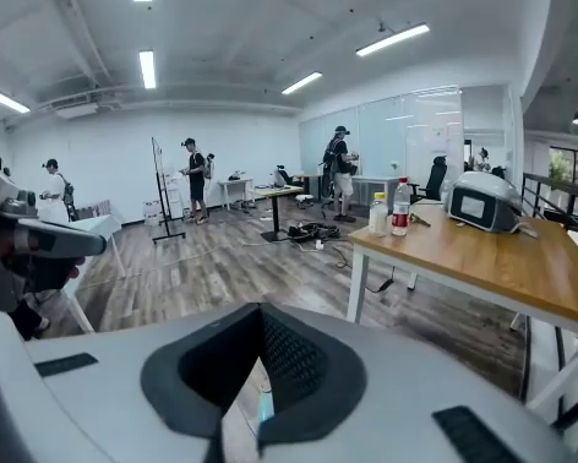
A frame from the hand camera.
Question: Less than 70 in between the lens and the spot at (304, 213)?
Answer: no

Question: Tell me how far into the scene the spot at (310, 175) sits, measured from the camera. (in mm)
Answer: It's 4765 mm away.

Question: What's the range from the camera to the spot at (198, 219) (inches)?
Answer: It's about 150.6 in away.

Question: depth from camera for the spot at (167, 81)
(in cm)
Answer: It's 269.0 cm away.

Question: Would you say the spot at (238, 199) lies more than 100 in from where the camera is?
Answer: yes

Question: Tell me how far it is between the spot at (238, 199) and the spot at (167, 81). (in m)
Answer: Roughly 3.532 m.

